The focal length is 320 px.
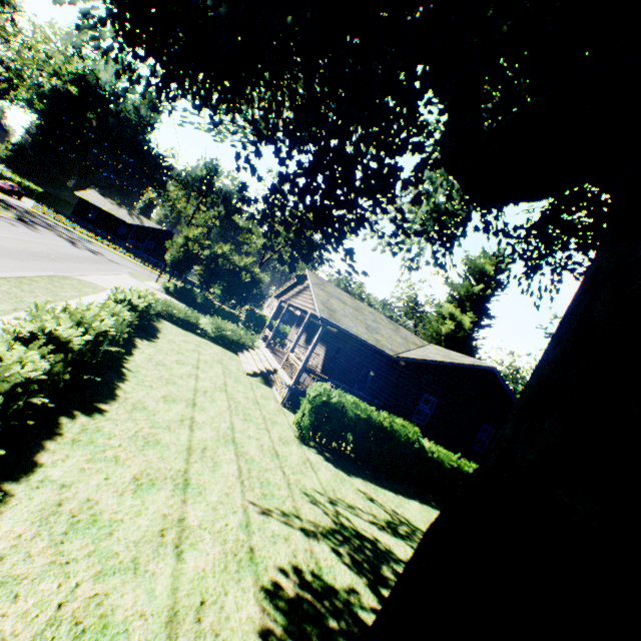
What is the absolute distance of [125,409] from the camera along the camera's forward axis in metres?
7.89

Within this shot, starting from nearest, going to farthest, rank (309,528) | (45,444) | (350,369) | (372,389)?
1. (45,444)
2. (309,528)
3. (372,389)
4. (350,369)

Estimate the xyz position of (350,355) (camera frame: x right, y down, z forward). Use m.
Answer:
(2.01, 2.36, 21.84)

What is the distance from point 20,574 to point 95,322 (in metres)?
5.95

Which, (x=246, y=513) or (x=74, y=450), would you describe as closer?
(x=74, y=450)

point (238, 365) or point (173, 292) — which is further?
point (173, 292)

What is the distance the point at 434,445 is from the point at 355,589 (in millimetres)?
9571

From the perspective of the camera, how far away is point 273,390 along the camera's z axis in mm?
16609

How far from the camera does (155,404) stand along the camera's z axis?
351 inches

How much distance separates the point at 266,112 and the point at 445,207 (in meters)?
7.94

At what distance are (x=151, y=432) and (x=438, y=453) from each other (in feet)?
37.0

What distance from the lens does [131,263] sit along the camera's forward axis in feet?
130

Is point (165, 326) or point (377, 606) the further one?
point (165, 326)

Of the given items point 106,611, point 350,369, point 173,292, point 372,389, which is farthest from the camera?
point 173,292

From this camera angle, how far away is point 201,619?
13.5 ft

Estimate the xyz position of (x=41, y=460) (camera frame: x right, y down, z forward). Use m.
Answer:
(-4.52, 2.26, 5.20)

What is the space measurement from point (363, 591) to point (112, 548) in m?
4.51

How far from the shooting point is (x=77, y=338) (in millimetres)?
7441

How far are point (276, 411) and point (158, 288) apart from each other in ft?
72.5

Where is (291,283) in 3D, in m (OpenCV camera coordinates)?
(-1.91, -2.44, 21.39)

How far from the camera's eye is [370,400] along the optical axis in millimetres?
17656

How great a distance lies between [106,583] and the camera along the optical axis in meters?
3.96

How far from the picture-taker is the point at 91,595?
3752 millimetres
